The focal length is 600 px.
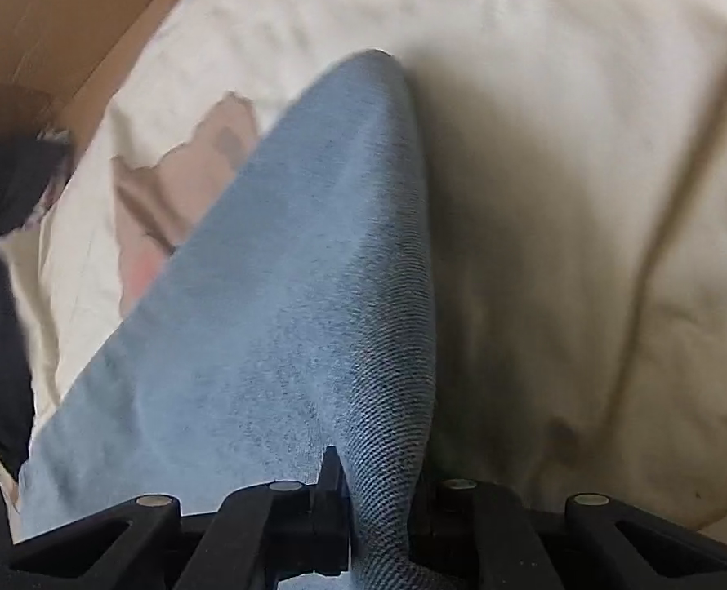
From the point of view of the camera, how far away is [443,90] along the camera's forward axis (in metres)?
0.237

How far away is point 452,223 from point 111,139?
36.3 centimetres

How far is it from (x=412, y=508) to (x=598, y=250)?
11.5cm

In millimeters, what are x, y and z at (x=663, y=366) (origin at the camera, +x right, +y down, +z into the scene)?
(89, 21, 162)

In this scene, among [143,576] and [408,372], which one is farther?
[408,372]

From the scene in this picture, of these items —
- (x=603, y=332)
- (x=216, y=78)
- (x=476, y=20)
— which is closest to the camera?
(x=603, y=332)

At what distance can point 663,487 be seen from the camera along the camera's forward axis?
6.17 inches

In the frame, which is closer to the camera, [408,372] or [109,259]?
[408,372]

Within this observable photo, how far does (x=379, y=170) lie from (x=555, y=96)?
0.079 metres

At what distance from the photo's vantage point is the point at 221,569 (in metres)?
0.070

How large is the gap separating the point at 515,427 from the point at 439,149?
4.42 inches

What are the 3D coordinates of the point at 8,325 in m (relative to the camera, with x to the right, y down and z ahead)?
(-0.406, 0.033, 0.600)

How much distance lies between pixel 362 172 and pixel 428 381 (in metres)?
0.074

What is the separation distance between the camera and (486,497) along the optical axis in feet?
0.320

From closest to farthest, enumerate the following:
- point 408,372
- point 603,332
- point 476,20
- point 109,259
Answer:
1. point 408,372
2. point 603,332
3. point 476,20
4. point 109,259

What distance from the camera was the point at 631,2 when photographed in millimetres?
177

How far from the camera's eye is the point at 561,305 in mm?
189

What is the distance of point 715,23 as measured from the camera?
0.154m

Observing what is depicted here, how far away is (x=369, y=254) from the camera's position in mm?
155

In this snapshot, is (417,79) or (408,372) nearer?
(408,372)

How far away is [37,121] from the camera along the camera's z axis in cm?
71.8

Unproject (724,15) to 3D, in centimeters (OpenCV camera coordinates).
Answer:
(11.5, -9.0, 15.2)

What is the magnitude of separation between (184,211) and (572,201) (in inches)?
10.64
